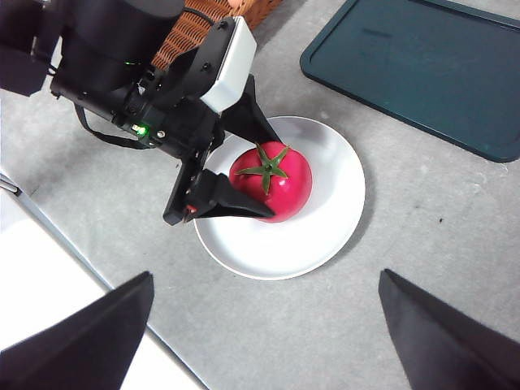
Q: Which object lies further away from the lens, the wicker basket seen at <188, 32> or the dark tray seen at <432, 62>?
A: The wicker basket.
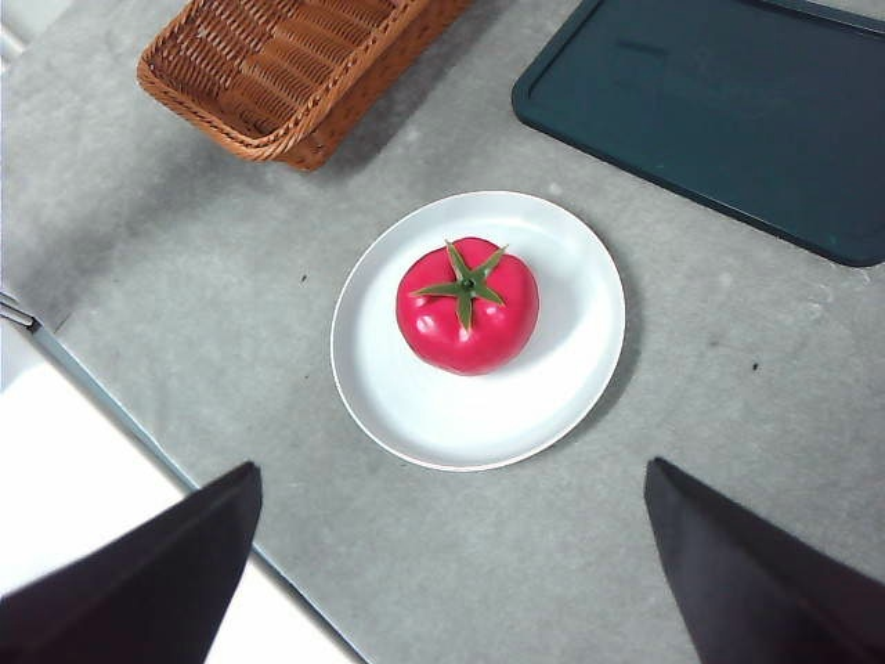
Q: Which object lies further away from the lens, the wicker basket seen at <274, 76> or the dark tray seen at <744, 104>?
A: The wicker basket.
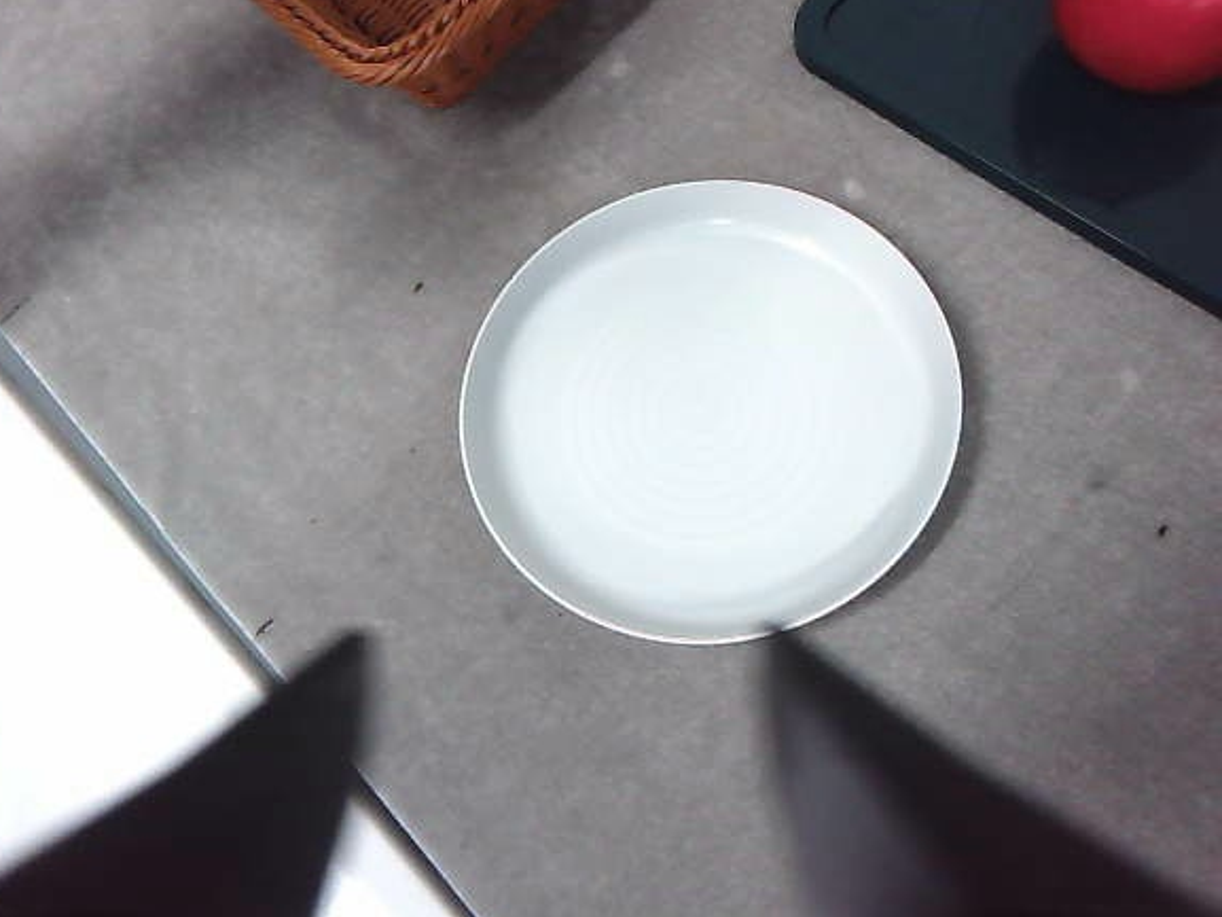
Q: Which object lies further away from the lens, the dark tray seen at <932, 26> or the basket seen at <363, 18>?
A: The basket.
